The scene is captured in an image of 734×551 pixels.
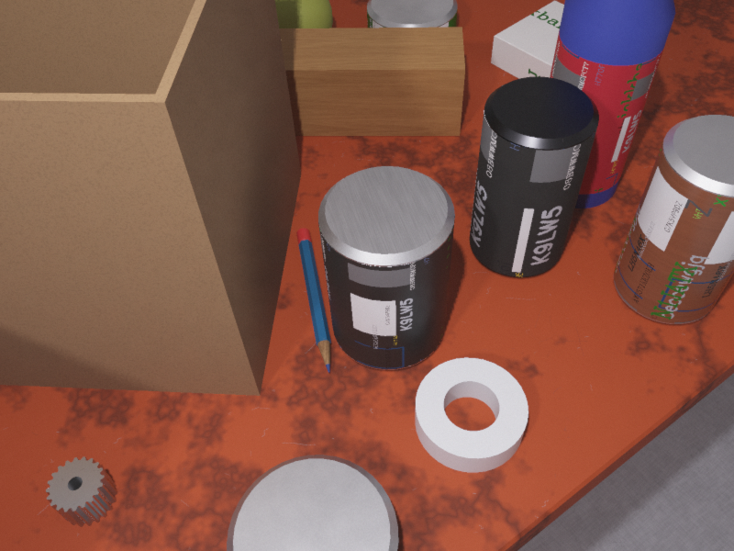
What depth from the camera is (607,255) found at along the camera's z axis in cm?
48.3

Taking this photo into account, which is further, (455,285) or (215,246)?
(455,285)

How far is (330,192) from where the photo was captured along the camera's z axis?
0.377m

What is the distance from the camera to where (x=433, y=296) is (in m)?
0.384

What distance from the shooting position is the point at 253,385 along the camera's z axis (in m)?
0.414

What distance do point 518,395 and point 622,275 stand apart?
0.117m

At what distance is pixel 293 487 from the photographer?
0.350 m

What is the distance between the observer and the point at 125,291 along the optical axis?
13.68 inches

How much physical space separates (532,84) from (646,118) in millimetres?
214

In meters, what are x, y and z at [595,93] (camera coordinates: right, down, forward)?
(0.145, -0.116, 0.435)

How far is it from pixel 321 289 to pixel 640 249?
208 millimetres

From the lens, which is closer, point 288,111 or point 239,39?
point 239,39

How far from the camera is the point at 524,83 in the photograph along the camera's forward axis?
0.412 meters

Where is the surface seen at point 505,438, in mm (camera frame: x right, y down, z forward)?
(77, 90, 379)

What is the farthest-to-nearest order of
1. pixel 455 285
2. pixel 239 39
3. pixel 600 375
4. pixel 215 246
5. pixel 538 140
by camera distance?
pixel 455 285
pixel 600 375
pixel 538 140
pixel 239 39
pixel 215 246

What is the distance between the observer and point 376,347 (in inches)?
16.07

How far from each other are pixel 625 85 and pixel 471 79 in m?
0.210
